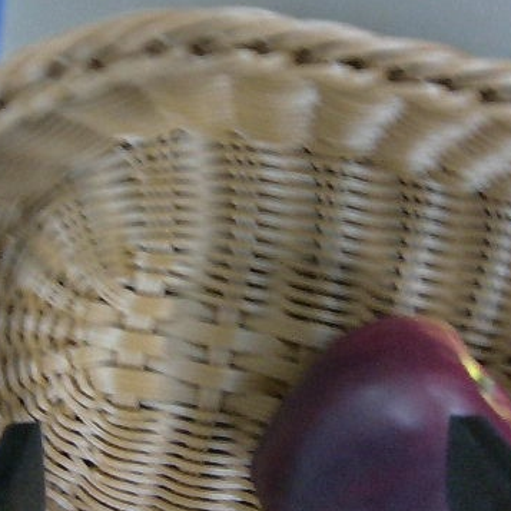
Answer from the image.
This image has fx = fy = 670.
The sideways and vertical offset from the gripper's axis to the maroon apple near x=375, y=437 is 4.3cm right and 1.9cm down.
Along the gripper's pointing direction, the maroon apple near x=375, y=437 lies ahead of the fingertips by 3.5cm.
